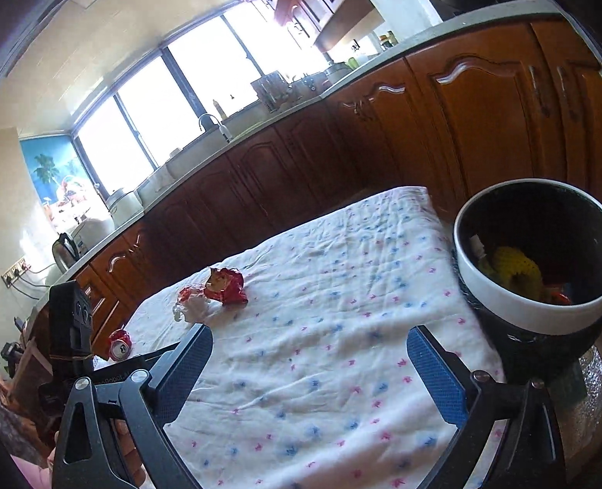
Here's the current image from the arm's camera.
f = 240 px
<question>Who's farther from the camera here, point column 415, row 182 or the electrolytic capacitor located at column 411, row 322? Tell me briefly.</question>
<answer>I don't see any electrolytic capacitor in this image.</answer>
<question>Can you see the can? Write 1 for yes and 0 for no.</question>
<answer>1</answer>
